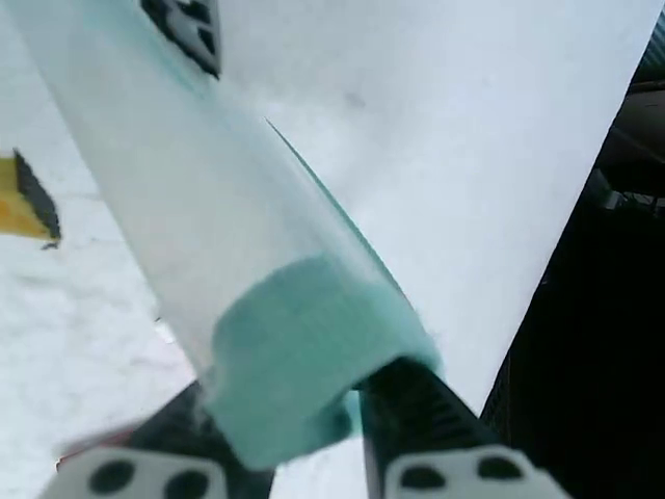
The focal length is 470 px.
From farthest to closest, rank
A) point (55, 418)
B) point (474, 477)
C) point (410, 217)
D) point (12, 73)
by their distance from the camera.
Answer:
point (410, 217) > point (55, 418) > point (12, 73) > point (474, 477)

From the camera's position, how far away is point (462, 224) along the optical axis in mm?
378

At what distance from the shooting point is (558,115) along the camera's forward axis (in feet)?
1.291

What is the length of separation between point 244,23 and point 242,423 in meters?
0.230

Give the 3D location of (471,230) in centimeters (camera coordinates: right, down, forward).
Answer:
(10.5, -1.6, 38.5)

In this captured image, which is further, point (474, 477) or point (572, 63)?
point (572, 63)

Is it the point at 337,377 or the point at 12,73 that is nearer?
the point at 337,377

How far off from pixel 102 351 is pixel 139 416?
53 mm

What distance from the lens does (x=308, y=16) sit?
0.882 feet

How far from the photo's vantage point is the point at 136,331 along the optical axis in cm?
27.8

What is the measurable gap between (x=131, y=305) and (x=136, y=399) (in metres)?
0.065

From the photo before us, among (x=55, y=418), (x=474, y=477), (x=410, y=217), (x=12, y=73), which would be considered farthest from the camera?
(x=410, y=217)

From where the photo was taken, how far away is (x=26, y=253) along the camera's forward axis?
237mm

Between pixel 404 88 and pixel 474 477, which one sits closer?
pixel 474 477

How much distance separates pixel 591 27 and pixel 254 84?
0.289 m

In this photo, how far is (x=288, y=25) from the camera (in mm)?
265

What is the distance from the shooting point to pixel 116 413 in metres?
0.288

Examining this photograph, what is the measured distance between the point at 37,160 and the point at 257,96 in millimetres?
116

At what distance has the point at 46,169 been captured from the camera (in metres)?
0.229

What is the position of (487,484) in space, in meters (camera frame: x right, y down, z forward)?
(0.023, 0.037, 0.073)

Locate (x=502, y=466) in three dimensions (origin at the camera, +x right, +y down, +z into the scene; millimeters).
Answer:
(26, 36, 78)

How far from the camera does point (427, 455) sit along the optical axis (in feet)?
0.270

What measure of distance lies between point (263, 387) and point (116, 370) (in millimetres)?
232
